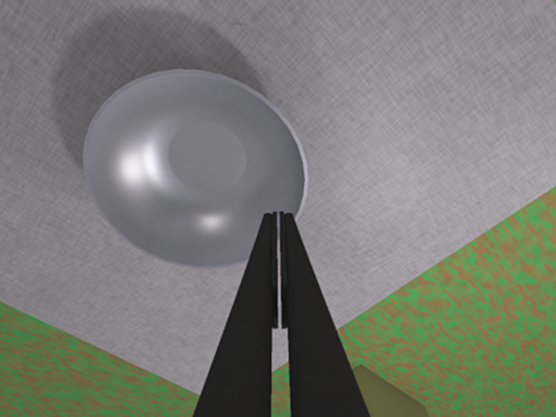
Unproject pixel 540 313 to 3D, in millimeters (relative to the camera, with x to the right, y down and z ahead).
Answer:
(1252, 499, 1676)

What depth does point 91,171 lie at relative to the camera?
29.6 cm

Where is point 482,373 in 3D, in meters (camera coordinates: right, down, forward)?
(1.115, 0.897, 1.918)

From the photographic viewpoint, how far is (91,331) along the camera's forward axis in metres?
0.478

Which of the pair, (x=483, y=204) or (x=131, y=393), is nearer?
(x=483, y=204)

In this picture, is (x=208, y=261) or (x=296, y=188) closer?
(x=296, y=188)

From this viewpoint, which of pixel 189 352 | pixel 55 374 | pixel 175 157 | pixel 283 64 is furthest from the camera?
pixel 55 374

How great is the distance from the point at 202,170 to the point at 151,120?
6.7 centimetres

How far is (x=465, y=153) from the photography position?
0.356 metres

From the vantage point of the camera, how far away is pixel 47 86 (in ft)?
1.018

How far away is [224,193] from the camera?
367 millimetres

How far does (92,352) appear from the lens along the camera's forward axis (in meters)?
1.725

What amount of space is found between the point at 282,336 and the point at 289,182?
0.263m

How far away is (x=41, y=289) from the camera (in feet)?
1.429

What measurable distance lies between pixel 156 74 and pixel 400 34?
0.662ft

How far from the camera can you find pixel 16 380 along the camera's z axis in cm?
182.2

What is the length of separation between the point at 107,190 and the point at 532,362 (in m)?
2.333
